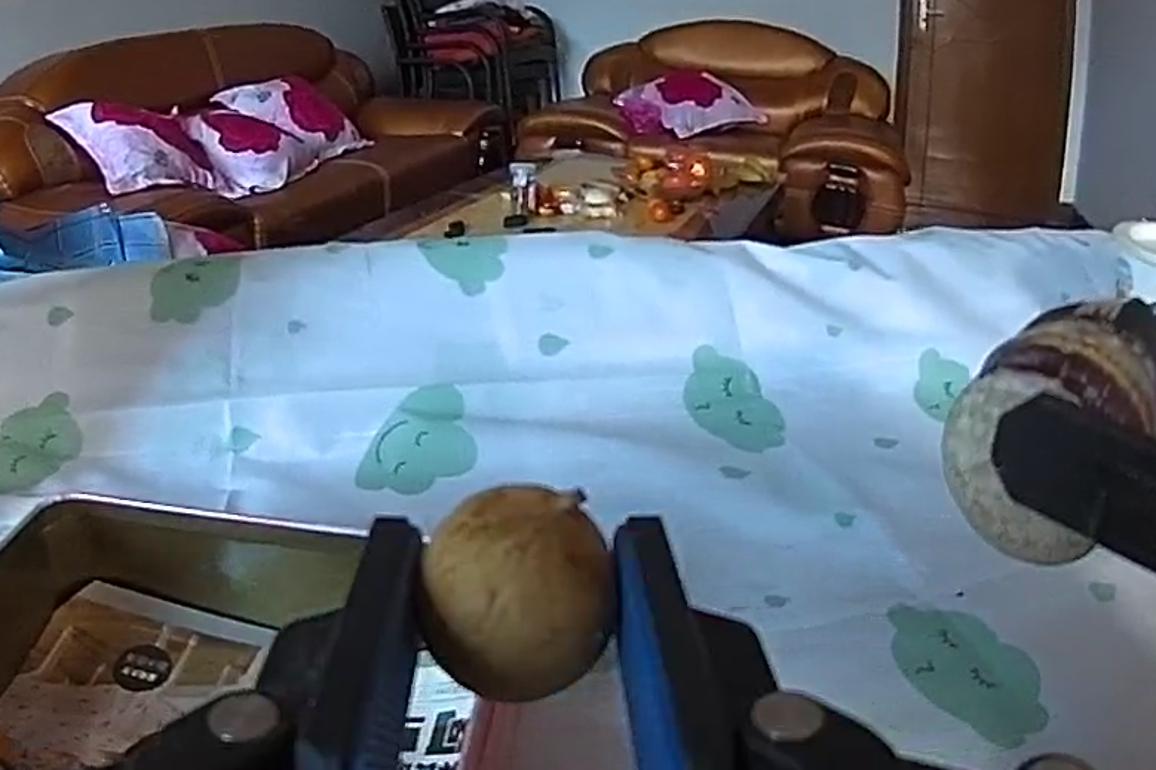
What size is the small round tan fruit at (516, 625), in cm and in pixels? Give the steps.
Actual size ≈ 2.7 cm
Edges: (516, 485), (516, 701)
Size in pixels = 701 - 485 = 216 px
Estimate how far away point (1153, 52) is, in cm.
281.8
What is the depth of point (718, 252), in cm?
46.1
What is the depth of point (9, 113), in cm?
227.0
